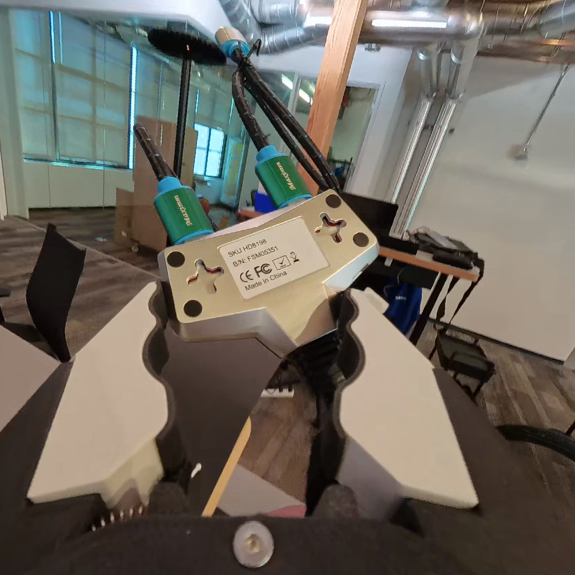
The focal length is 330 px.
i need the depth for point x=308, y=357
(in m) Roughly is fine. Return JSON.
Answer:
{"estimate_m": 0.13}
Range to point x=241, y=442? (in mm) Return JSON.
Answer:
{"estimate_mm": 605}
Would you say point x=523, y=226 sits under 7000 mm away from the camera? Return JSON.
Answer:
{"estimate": true}
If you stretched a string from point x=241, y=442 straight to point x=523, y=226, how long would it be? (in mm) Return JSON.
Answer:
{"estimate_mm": 4421}
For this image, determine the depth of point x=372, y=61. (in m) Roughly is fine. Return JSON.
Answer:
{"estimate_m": 3.65}
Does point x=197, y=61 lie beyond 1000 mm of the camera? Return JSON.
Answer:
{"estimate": true}
